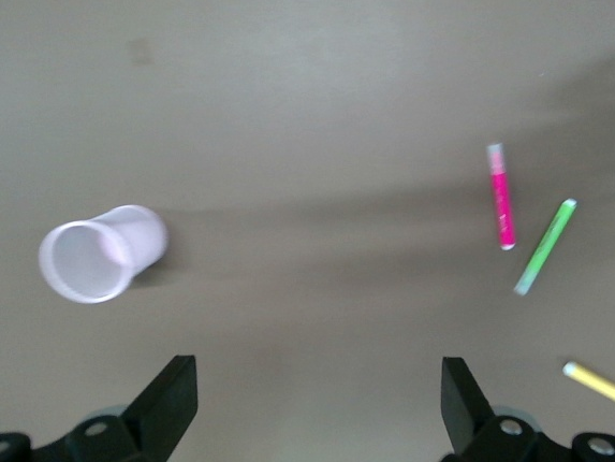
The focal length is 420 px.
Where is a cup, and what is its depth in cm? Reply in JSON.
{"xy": [91, 258], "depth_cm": 49.8}
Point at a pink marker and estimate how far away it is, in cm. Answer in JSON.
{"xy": [499, 182], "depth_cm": 50.2}
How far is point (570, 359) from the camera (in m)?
0.561
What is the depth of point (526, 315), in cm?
54.7
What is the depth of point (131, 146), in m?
0.499
